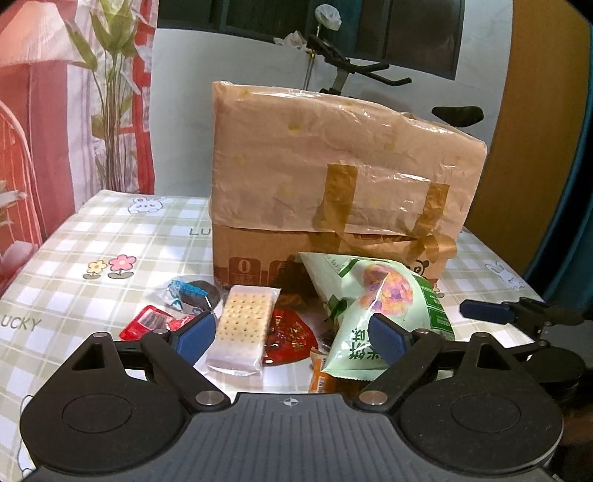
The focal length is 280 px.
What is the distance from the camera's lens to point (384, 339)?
112mm

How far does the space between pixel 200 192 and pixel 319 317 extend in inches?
47.67

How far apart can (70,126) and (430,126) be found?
1.975 feet

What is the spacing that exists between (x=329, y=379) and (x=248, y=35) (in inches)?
63.21

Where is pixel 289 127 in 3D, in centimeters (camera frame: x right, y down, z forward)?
(-0.2, -10.3, 21.8)

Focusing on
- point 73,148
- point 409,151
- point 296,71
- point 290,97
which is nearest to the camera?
point 290,97

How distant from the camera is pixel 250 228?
27.1 centimetres

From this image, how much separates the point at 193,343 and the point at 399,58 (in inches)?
69.23

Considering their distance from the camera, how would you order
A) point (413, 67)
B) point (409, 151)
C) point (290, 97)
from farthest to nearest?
point (413, 67)
point (409, 151)
point (290, 97)

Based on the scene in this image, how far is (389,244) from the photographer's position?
283 mm

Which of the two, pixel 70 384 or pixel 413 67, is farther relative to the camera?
pixel 413 67

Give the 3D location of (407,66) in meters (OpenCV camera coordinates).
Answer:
(0.664, -1.051, 1.230)

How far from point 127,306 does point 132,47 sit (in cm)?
67.0

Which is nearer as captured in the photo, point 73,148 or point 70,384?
point 70,384

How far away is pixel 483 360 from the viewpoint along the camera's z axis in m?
0.07

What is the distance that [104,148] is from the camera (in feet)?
1.72

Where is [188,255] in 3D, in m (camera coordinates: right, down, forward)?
(-0.142, 0.007, 0.367)

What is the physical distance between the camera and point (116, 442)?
38 mm

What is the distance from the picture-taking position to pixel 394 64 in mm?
1254

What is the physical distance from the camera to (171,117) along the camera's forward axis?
40.23 inches

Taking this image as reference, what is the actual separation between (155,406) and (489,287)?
509 mm

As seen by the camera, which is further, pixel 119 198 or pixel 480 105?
pixel 480 105

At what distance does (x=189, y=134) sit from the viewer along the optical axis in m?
1.14
